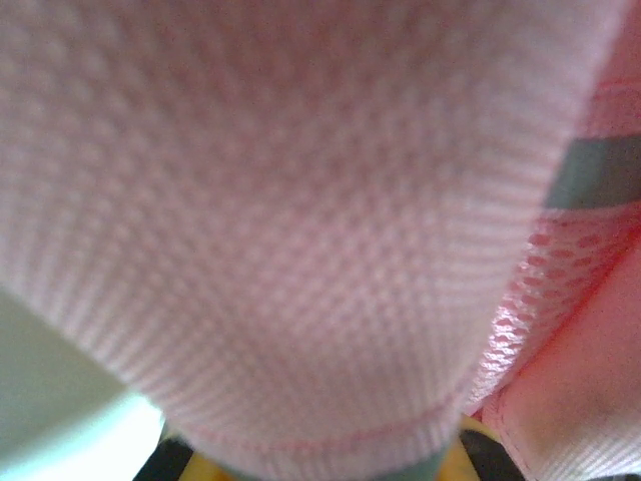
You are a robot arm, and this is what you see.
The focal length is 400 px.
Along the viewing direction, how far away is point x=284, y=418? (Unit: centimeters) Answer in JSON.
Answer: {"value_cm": 6.5}
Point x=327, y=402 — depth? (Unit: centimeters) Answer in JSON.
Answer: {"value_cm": 6.4}
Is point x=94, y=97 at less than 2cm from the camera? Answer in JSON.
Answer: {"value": false}
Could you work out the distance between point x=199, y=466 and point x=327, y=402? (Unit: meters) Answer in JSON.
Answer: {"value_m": 0.021}
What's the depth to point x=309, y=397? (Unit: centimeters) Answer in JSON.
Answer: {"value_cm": 6.3}
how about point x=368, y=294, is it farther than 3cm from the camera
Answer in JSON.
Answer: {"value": true}
